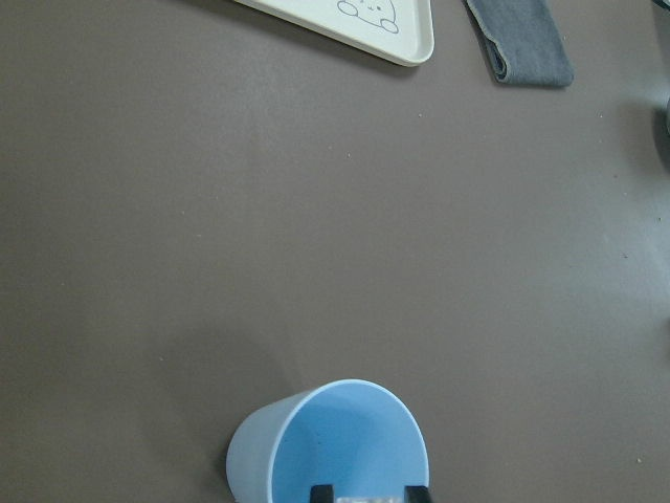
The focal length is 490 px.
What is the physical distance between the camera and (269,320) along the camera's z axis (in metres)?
0.285

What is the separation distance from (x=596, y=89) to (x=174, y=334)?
1.806ft

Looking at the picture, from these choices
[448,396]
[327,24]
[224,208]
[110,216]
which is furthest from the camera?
[327,24]

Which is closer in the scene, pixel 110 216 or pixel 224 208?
pixel 110 216

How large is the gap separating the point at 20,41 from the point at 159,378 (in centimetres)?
19.2

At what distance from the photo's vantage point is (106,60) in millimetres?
276

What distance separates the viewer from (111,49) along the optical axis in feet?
0.917

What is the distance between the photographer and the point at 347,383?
0.208m

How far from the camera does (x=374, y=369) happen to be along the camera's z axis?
12.29 inches

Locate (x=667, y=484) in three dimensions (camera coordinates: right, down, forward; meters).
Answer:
(0.299, 0.208, 0.435)

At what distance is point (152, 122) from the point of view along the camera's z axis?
0.920 ft

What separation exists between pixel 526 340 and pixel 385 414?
210 millimetres

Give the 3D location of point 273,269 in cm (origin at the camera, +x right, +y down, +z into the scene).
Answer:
(-3.7, 0.9, 29.5)

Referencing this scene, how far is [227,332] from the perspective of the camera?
0.270m

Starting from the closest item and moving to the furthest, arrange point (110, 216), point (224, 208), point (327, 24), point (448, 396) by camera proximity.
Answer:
point (110, 216), point (224, 208), point (448, 396), point (327, 24)

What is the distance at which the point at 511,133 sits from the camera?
0.457 metres

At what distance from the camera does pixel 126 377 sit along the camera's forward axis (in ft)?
0.782

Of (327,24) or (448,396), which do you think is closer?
(448,396)

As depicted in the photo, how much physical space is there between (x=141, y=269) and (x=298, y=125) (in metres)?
0.146

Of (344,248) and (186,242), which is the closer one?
(186,242)

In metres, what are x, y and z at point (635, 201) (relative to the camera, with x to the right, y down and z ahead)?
(0.336, -0.059, 0.543)

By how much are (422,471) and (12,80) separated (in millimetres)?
277

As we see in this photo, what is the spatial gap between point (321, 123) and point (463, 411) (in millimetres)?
225
